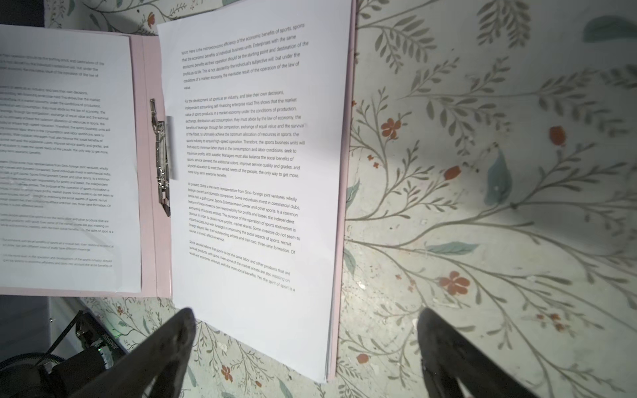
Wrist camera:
If the robot grabbed at the view's centre and missed the pale pink folder near (144,46), which way should the next attempt move, right or left?

left

In a 180-degree rotated copy of this photo, is the gripper to the left of the silver metal clip near (158,123)?

yes

